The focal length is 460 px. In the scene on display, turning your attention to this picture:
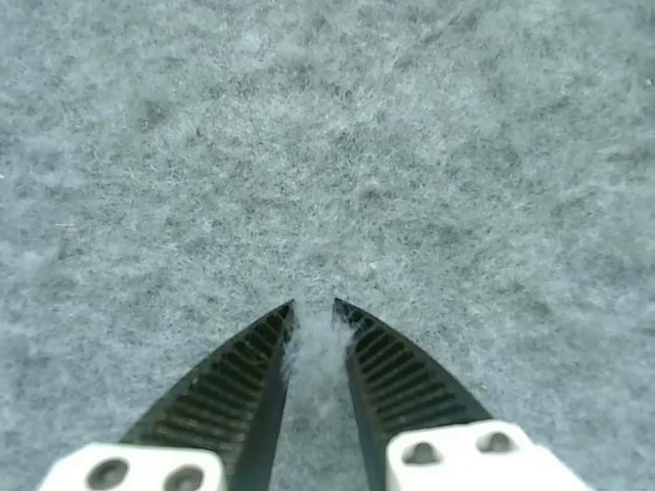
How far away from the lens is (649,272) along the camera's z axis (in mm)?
133

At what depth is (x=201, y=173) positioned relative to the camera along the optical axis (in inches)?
5.48

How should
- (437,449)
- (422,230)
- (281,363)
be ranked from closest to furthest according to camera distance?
(437,449)
(281,363)
(422,230)

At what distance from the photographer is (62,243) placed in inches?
5.46

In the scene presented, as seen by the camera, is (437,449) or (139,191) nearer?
(437,449)

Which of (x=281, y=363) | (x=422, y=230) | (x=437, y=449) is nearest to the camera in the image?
(x=437, y=449)

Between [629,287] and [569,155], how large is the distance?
4.2 cm

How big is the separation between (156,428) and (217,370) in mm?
19

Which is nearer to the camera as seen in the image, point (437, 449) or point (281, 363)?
point (437, 449)

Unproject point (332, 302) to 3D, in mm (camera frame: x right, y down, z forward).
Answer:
(1, 17, 135)

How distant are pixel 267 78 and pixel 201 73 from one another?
0.067ft

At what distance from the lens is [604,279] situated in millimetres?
133

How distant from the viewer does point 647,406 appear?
5.12 inches

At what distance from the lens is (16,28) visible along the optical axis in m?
0.14

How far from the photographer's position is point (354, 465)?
0.429ft

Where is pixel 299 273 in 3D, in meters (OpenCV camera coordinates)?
(-0.008, 0.009, 0.136)

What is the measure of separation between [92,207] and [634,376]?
0.540 feet

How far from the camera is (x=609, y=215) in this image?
0.14 m

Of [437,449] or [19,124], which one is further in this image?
[19,124]

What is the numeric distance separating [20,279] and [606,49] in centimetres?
18.8

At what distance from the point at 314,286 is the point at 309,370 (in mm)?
24

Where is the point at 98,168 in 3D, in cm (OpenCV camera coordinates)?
(-6.9, -2.3, 14.0)

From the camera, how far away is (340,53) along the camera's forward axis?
0.14 metres
